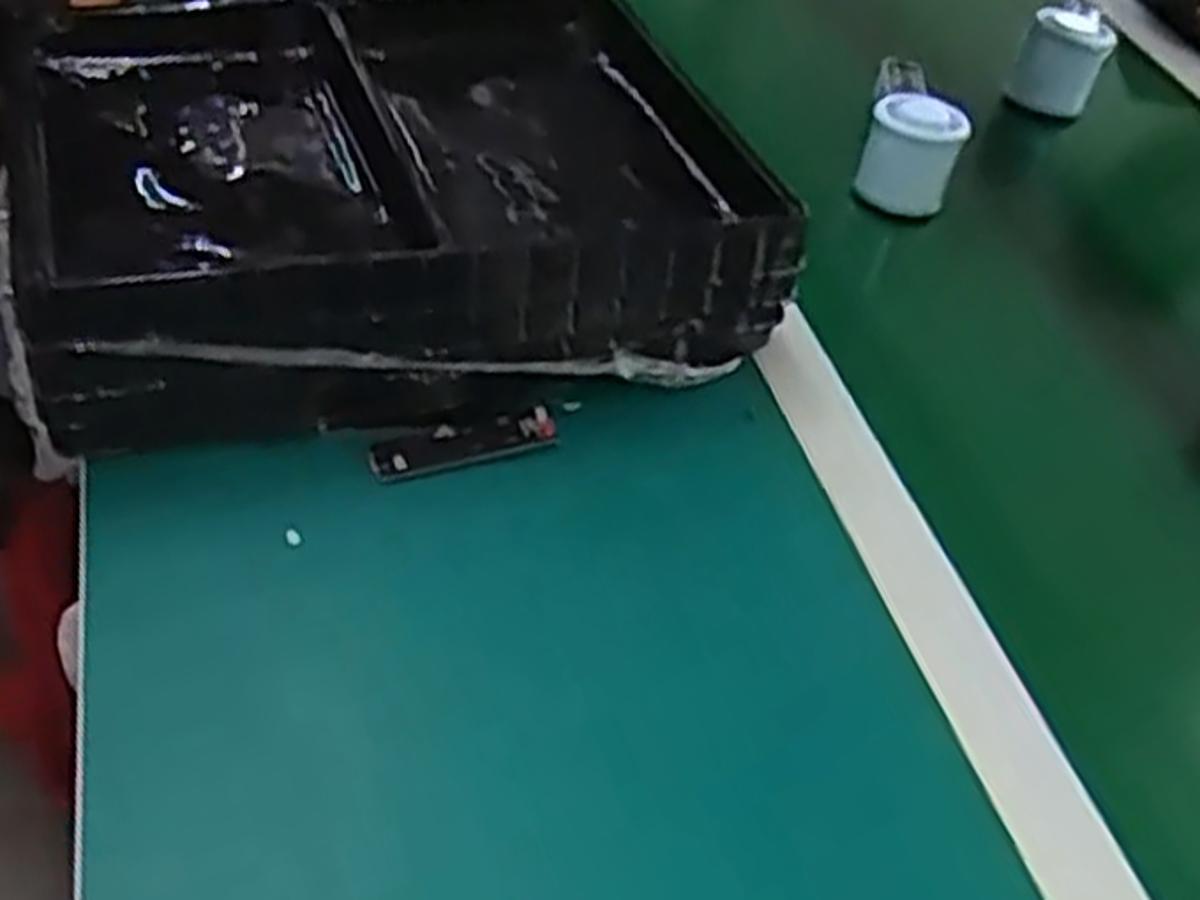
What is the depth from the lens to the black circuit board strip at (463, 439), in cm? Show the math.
Edges: (369, 464), (555, 423)
True size parallel to the image plane ≈ 9.2 cm
Apparent size = sqrt((555 - 369)^2 + (464 - 423)^2) = 190 px
Focal length ≈ 1320 px
Distance = focal length * true size / apparent size = 1320 * 9.2 / 190 = 63.9 cm
